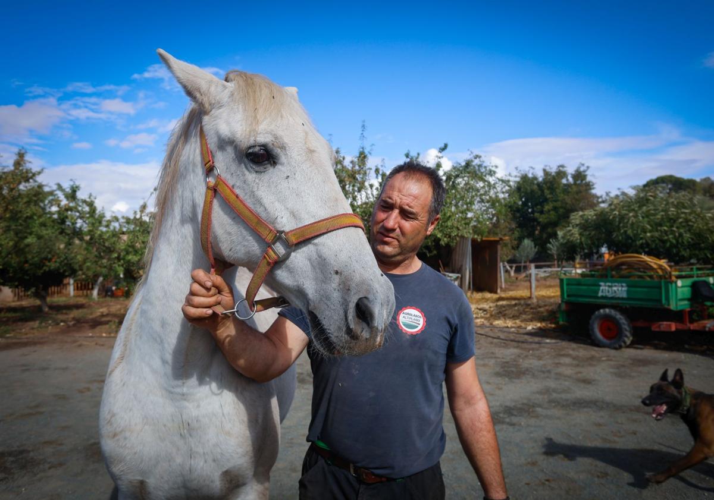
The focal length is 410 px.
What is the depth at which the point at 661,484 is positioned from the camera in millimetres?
3592

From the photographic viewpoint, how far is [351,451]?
1.60 meters

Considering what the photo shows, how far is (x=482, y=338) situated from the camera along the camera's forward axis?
984 cm

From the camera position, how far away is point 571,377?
6.69m

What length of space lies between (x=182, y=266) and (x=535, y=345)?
350 inches

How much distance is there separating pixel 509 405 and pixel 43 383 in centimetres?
728

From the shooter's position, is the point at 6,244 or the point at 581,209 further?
the point at 581,209

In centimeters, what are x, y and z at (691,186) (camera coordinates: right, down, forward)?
(4020, -765, 4912)

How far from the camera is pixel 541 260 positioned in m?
40.8

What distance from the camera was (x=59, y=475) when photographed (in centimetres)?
385

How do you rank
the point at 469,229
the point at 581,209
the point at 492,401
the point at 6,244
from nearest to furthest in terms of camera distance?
the point at 492,401 < the point at 6,244 < the point at 469,229 < the point at 581,209

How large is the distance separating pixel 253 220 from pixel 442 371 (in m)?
1.04

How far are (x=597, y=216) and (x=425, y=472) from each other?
14.0 metres

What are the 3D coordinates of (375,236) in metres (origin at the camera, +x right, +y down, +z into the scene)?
(0.08, -0.06, 1.82)

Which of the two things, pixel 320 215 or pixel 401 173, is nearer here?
pixel 320 215

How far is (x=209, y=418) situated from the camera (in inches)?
63.3

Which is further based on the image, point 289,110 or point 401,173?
point 401,173

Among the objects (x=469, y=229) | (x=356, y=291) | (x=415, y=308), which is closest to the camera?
(x=356, y=291)

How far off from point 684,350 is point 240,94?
32.5 ft

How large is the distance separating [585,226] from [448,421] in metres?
11.1

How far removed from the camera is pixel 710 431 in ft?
11.9

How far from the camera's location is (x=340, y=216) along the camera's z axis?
134cm

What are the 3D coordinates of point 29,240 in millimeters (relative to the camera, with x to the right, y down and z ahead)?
(-9372, -272, 11703)
